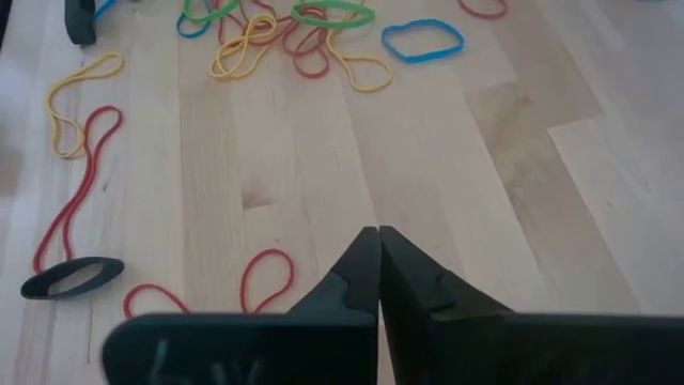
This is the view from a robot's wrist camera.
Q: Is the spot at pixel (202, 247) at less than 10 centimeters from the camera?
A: Nope
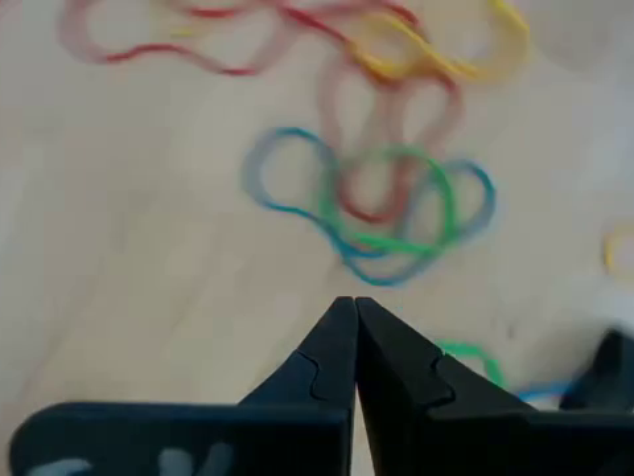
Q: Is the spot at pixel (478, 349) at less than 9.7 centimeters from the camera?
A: Nope
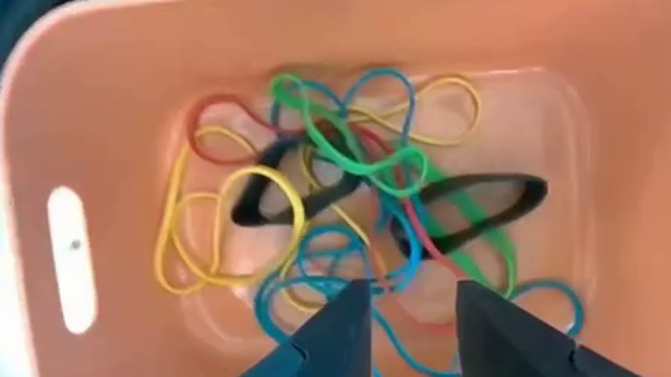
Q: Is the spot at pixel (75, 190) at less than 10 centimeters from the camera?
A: Nope
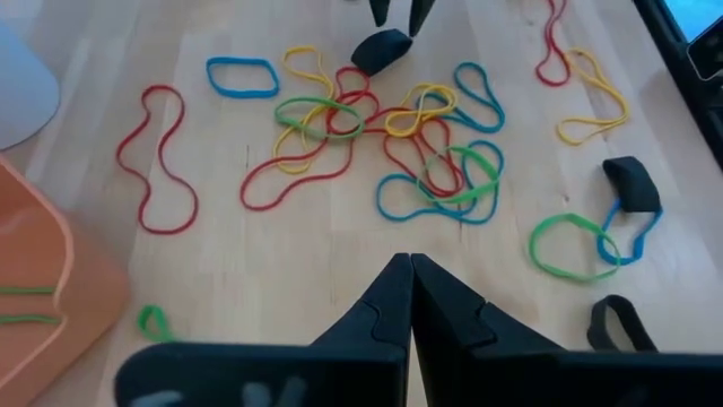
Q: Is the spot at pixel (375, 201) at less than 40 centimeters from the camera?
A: Yep
